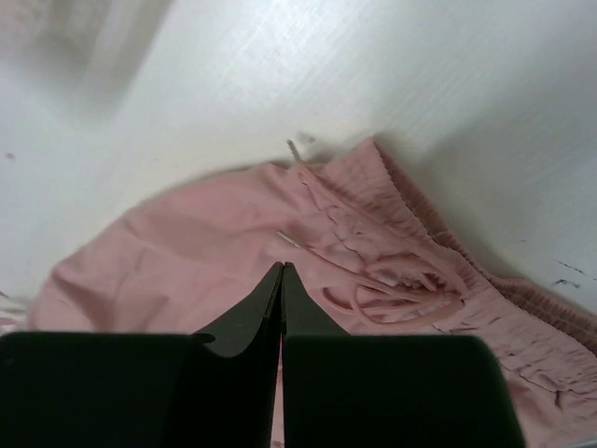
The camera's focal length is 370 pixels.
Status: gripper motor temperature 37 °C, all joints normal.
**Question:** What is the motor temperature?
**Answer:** It's 37 °C.

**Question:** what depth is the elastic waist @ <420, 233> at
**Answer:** 207 millimeters

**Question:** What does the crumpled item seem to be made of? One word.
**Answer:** Fabric

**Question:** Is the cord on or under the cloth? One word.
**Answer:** On

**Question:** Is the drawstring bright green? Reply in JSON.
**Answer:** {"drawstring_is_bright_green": false, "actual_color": "pink"}

